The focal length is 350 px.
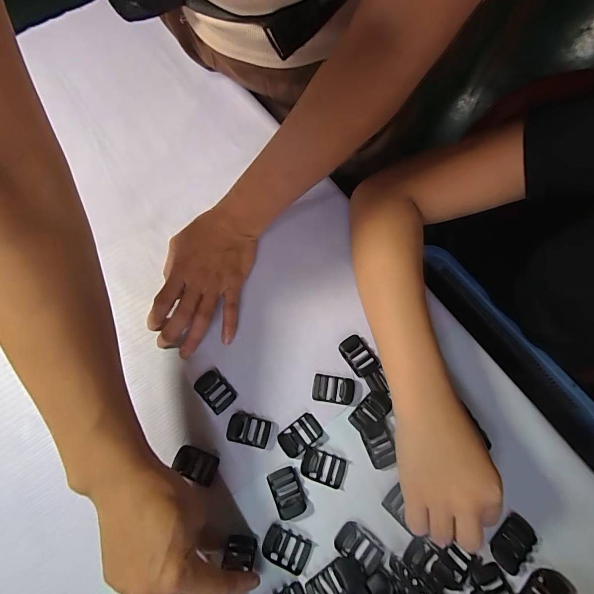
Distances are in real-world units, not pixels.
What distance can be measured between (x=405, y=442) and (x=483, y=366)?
0.436 ft

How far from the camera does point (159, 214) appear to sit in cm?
40.3

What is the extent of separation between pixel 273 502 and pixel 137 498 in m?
0.12

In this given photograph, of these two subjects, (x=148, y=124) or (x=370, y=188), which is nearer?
(x=370, y=188)

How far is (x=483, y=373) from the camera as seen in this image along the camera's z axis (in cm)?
34.1

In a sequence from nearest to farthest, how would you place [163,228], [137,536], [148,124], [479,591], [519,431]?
1. [137,536]
2. [479,591]
3. [519,431]
4. [163,228]
5. [148,124]

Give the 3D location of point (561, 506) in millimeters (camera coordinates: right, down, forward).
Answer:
(229, 182, 304)

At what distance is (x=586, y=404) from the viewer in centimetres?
47.1

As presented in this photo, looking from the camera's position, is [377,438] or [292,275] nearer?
[377,438]

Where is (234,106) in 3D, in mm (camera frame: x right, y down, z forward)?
(-79, -242, 444)

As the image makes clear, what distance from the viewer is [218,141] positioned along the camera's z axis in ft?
1.41

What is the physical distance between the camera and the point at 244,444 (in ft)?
1.04

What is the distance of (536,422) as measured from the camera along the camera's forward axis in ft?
1.07

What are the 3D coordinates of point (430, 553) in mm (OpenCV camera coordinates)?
(111, 213, 291)

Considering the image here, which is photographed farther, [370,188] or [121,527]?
[370,188]

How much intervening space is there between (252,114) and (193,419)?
0.36 meters

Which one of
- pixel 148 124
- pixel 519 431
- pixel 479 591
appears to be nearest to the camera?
pixel 479 591

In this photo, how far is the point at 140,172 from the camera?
1.393ft

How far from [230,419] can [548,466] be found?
0.29 metres

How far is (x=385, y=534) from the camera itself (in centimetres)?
29.7

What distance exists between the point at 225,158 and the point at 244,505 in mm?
369

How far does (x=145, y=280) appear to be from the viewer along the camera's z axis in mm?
379

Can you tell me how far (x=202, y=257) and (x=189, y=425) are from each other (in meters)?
0.16
